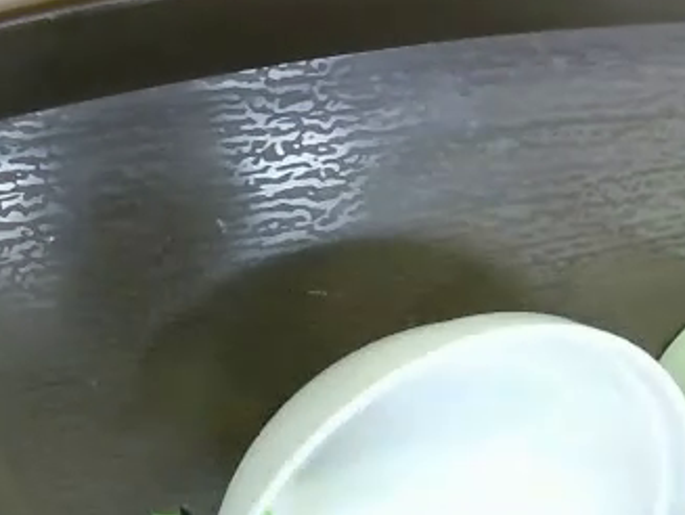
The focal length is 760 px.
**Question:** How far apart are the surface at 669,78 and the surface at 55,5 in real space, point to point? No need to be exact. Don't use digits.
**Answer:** One hundred forty-seven millimetres

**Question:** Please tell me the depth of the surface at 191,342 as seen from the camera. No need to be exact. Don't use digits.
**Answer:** One hundred sixty-three millimetres

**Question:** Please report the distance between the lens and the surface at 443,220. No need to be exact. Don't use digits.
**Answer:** One hundred seventy-three millimetres

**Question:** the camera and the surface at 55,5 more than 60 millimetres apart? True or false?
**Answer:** True

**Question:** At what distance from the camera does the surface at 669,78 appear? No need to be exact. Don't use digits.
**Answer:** One hundred eighty-one millimetres

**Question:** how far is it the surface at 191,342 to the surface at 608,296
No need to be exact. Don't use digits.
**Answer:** One hundred nine millimetres

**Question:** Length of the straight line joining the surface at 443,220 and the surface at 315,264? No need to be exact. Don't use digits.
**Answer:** Thirty-one millimetres

